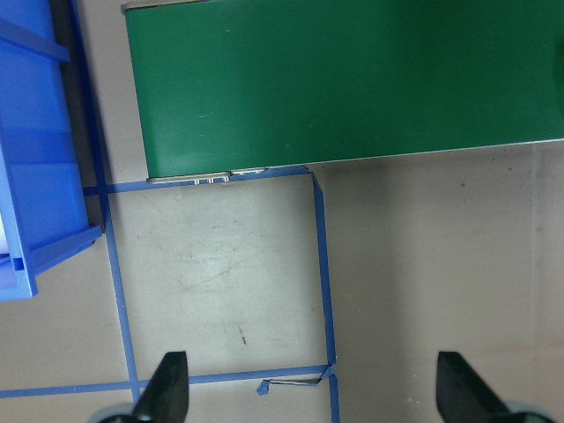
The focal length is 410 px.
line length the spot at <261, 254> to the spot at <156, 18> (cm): 25.7
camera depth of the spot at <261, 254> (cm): 46.3
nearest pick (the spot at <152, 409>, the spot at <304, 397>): spot at <152, 409>
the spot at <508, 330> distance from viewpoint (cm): 47.7
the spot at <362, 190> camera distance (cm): 45.1
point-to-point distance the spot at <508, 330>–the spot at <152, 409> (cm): 48.1
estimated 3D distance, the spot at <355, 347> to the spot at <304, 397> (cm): 8.8
